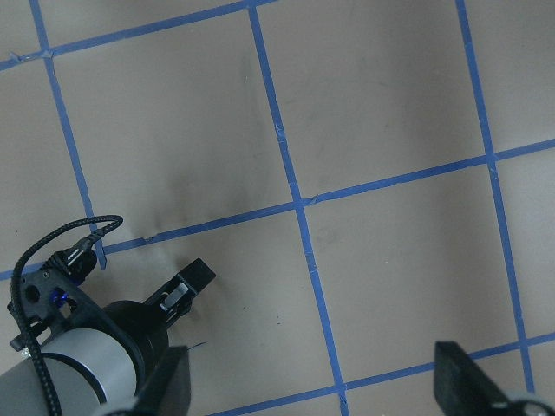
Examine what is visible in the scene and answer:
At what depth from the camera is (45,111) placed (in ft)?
1.550

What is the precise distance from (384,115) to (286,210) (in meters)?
0.162

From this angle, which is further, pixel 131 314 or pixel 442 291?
pixel 442 291

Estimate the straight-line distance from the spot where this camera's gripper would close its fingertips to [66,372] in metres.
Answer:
0.202

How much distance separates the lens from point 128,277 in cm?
49.2

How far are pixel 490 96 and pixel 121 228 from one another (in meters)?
0.468

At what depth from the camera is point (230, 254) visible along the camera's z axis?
1.613 feet

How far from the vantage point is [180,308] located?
15.72 inches

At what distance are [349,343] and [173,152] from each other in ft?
1.049

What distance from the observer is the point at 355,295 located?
1.636ft

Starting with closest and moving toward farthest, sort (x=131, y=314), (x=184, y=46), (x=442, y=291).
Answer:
(x=131, y=314)
(x=184, y=46)
(x=442, y=291)

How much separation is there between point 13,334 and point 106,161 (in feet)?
0.809

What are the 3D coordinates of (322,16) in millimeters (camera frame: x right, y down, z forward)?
(50, -222, 468)

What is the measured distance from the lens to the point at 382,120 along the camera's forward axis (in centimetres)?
48.0

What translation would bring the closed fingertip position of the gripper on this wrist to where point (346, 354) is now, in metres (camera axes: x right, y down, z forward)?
(0.072, 0.125, 0.345)

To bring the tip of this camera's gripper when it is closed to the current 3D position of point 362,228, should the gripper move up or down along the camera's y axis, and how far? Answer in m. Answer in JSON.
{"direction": "up", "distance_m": 0.033}

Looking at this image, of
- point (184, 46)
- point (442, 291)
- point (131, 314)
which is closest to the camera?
point (131, 314)

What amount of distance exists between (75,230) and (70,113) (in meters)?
0.138

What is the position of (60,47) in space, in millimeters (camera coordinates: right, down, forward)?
(-254, -187, 466)

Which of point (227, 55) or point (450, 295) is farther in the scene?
point (450, 295)

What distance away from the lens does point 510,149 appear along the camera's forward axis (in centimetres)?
48.6

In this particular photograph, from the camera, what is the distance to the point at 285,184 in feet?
1.591

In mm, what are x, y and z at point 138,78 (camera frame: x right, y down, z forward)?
(-165, -151, 471)

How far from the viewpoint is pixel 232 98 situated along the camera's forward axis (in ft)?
1.557

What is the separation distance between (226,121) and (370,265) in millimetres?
246

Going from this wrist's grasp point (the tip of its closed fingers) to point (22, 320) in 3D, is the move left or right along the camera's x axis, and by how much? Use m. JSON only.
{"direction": "left", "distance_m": 0.205}
